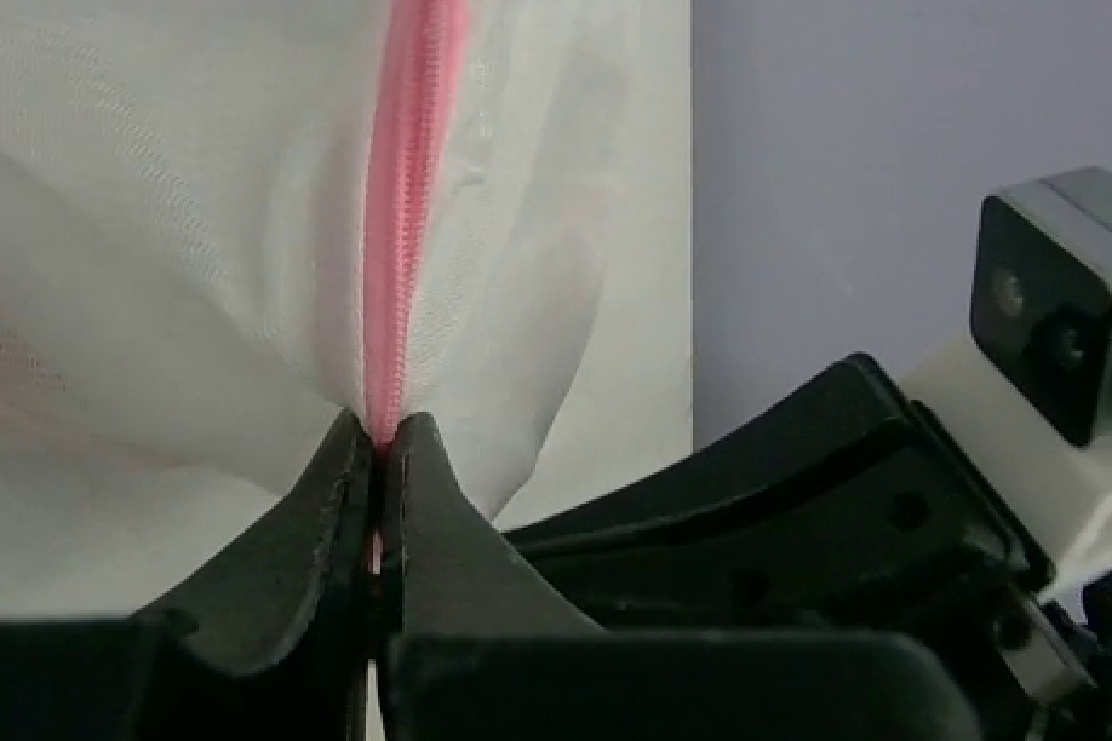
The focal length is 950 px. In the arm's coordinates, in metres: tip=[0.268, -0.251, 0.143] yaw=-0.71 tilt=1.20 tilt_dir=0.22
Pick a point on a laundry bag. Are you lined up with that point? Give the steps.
Laundry bag: pixel (182, 117)
Going straight down, the gripper lands at: (277, 411)
Offset right in the image ≈ -0.015 m
Offset up in the image ≈ 0.049 m
Image right, in the arm's axes = (cos(yaw), sin(yaw)) = (cos(-0.71), sin(-0.71)) = (0.758, -0.652)
Image up, in the arm's axes = (-sin(yaw), cos(yaw)) = (0.652, 0.758)
Move = offset right · image right + offset up · image up = -0.015 · (0.758, -0.652) + 0.049 · (0.652, 0.758) = (0.021, 0.047) m
New position = tip + move = (0.268, -0.251) + (0.021, 0.047) = (0.289, -0.204) m
Distance to move = √(0.021² + 0.047²) = 0.051 m
Lined up (within 0.02 m)? 0.051 ≥ 0.02, so no
